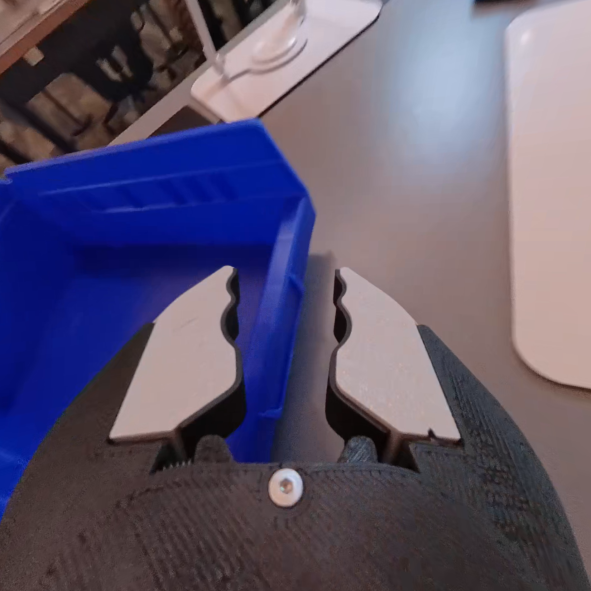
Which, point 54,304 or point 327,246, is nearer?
point 327,246

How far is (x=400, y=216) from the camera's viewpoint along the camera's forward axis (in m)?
0.218

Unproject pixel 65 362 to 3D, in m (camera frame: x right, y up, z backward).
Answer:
(-0.216, -0.062, -0.266)

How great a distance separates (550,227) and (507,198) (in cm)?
3.3

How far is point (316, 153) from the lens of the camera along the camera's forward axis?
0.273 meters

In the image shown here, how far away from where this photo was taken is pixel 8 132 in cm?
286.5

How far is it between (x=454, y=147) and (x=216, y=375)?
250mm

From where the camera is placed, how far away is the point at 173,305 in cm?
9.9

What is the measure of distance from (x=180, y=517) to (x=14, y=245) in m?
0.338

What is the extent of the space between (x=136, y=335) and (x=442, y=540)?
86 mm

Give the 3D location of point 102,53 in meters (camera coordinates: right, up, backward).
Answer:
(-0.991, 1.251, -1.431)

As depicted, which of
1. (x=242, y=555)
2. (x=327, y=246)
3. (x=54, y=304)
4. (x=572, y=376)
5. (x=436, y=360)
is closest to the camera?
(x=242, y=555)

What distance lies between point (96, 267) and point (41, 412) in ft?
0.477

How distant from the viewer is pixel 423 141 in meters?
0.239

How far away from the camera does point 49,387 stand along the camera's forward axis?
0.854 ft

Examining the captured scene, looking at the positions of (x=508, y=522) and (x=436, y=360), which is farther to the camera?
(x=436, y=360)

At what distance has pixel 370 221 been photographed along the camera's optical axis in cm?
22.4

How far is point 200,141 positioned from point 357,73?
0.230 m

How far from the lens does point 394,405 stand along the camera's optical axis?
6.9 centimetres

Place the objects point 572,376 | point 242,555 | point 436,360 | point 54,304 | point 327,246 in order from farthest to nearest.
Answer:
1. point 54,304
2. point 327,246
3. point 572,376
4. point 436,360
5. point 242,555

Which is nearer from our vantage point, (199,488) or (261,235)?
(199,488)

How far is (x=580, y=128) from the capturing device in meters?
0.199

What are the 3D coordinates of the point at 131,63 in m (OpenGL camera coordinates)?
(-0.938, 1.340, -1.599)
